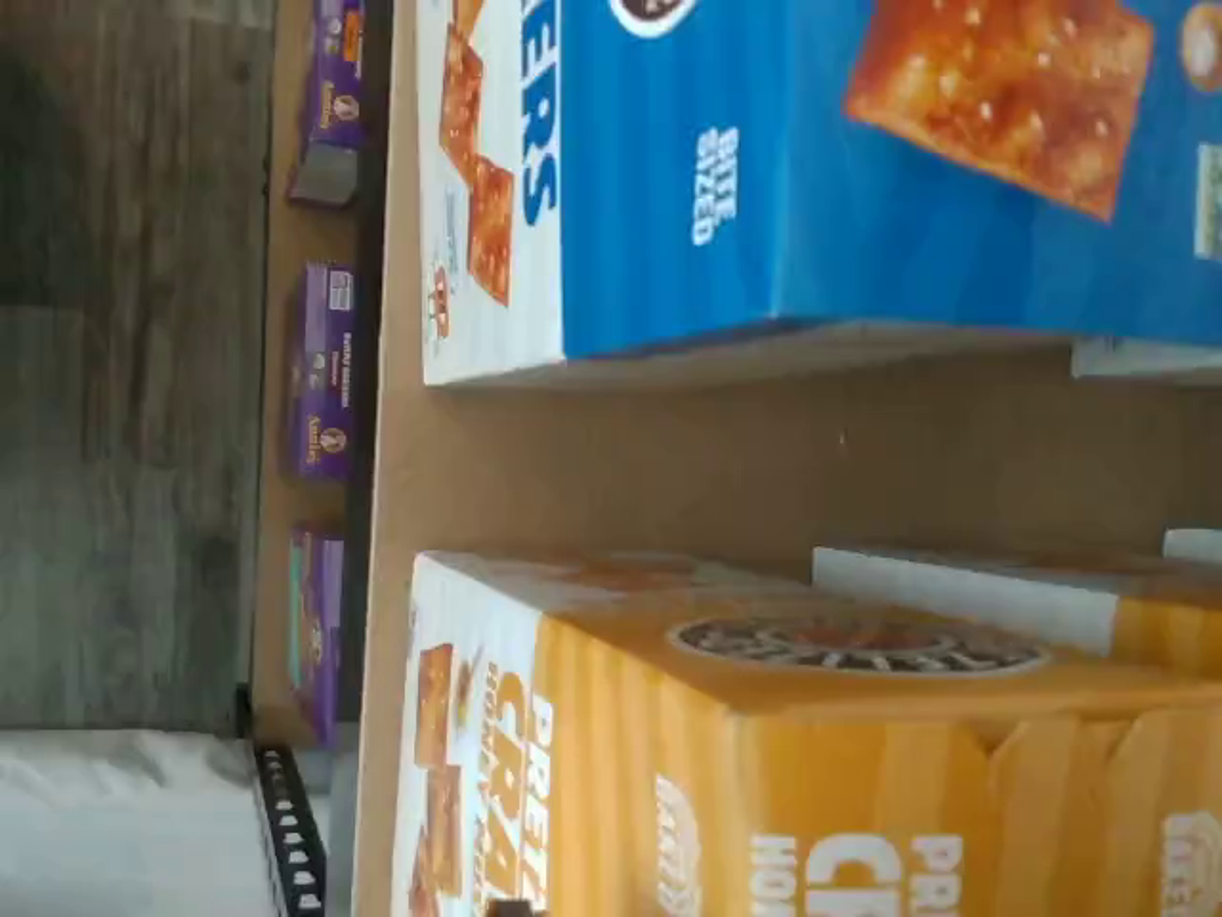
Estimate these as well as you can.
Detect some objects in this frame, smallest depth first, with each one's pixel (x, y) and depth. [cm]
- yellow cracker box: [640, 736]; 14.8 cm
- blue cracker box: [602, 178]; 17.9 cm
- yellow cracker box: [1161, 612]; 23.1 cm
- purple box: [331, 130]; 75.0 cm
- purple box: [317, 444]; 75.2 cm
- purple box: [316, 556]; 79.0 cm

